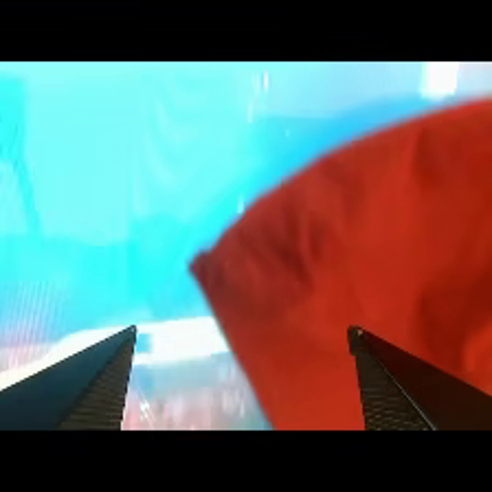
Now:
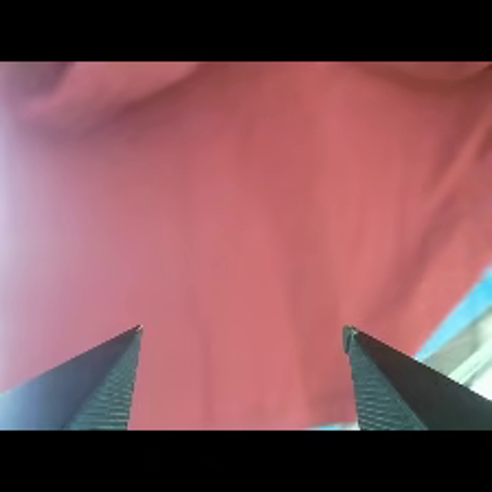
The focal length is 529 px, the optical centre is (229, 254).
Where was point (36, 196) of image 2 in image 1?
out of view
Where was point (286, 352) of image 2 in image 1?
out of view
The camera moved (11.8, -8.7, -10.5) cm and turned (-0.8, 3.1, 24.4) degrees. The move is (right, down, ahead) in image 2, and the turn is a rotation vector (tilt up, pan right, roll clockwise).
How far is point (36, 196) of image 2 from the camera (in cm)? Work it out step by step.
Same point in image 1: out of view, so can't triangulate
Depth ~ 30.1 cm
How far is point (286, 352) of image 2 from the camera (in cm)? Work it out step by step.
Same point in image 1: out of view, so can't triangulate
Depth ~ 40.0 cm
